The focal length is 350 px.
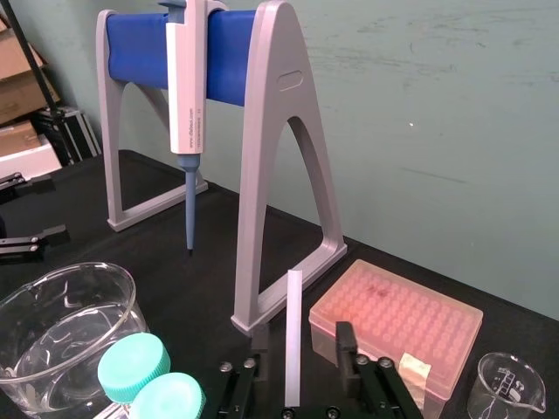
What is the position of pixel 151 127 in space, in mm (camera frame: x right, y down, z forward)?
(-456, -303, 1188)

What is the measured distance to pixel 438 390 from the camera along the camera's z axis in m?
0.228

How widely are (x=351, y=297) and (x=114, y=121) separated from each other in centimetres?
36.0

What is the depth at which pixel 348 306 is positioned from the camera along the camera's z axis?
11.22 inches

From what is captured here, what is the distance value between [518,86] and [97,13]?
3.827 feet

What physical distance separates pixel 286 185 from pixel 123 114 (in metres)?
0.789

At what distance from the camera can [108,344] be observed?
0.198 m

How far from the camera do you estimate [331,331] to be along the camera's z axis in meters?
0.274

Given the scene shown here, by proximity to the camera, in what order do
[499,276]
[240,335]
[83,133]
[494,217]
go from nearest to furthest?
[240,335] < [494,217] < [499,276] < [83,133]

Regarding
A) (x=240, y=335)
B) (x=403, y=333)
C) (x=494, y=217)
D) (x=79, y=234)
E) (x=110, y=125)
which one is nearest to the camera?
(x=403, y=333)

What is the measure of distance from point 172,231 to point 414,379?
36.0 cm

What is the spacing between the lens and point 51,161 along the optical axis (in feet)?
4.734

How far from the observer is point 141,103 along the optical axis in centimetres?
115.4

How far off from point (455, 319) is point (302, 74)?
0.225 m

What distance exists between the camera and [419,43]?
527 millimetres

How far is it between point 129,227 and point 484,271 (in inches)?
24.64

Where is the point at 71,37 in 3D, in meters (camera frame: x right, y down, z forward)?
(-0.774, -0.652, 1.246)

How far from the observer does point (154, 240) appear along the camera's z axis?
0.468 metres

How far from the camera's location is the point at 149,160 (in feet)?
2.289

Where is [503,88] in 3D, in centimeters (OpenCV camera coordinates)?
(31.5, -18.1, 48.7)

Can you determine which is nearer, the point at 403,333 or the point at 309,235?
the point at 403,333

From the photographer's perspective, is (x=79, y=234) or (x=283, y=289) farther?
(x=79, y=234)

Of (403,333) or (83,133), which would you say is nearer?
(403,333)
